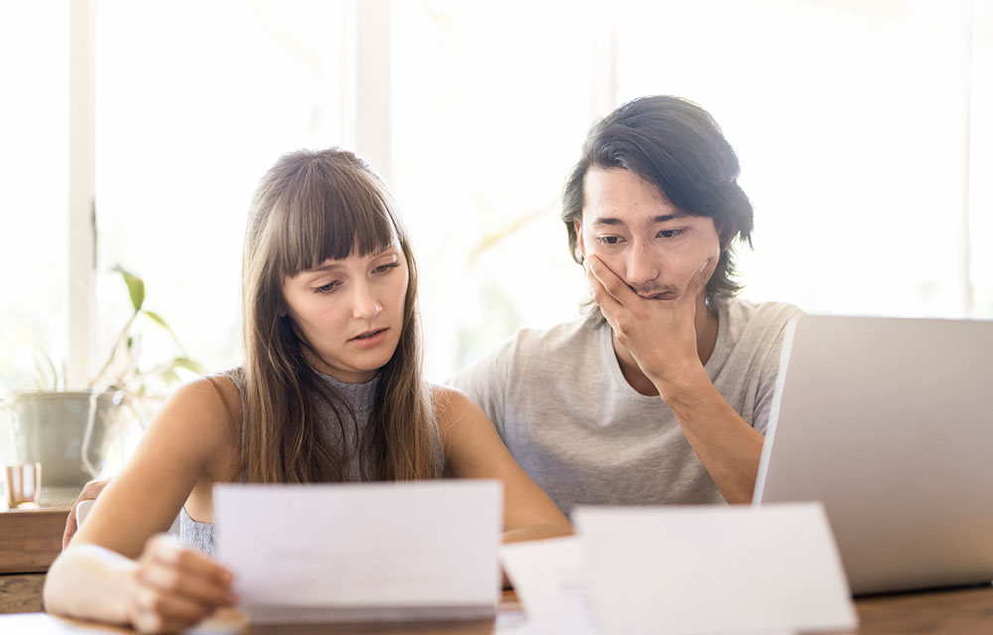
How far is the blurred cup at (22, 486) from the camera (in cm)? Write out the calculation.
Edge pixels: (22, 464), (22, 508)
Real size ≈ 7.7 cm
Apparent size = 508 − 464 = 44 px
Focal length ≈ 910 px
Depth = focal length × real size ÷ apparent size = 910 × 7.7 ÷ 44 = 159.2 cm
